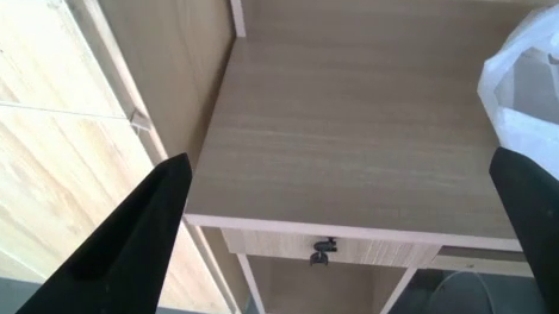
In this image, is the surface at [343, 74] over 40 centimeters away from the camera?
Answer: Yes.
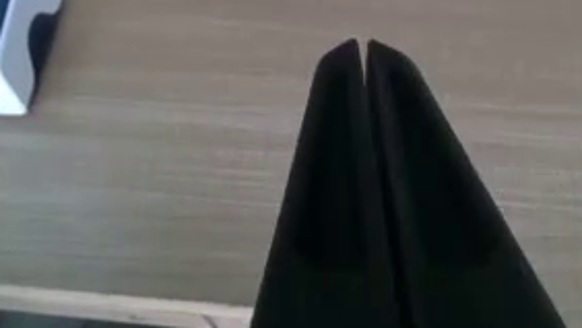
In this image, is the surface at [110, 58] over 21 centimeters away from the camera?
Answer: Yes.
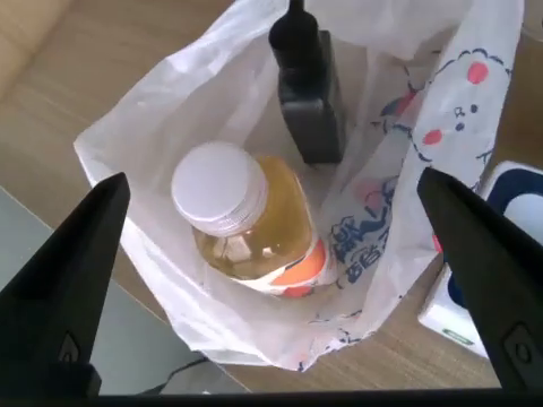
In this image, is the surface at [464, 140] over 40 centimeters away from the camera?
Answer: No.
